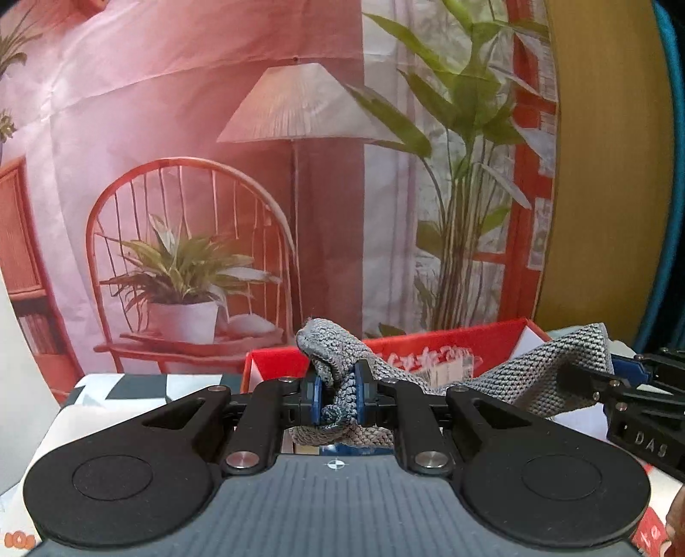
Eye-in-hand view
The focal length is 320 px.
Operator: How far from the camera would you say the spot at column 426, row 425 is? Round it.
Robot: 7 centimetres.
Operator: The spot at column 180, row 408: less than 4 centimetres from camera?
Robot: No.
Operator: dist the spot at column 270, row 70 to the spot at column 426, row 425? Round it.
Robot: 49 centimetres.
Operator: Taking the spot at column 435, row 68 as the closer one, how much farther is the spot at column 128, row 252? Round it.
Robot: 7 centimetres.
Operator: Checking: how far is the spot at column 435, row 68 from the spot at column 340, row 211? Round it.
Robot: 29 centimetres.
Operator: What's the distance to the spot at column 270, row 70 from the camera position? Round it.
Robot: 38 centimetres.
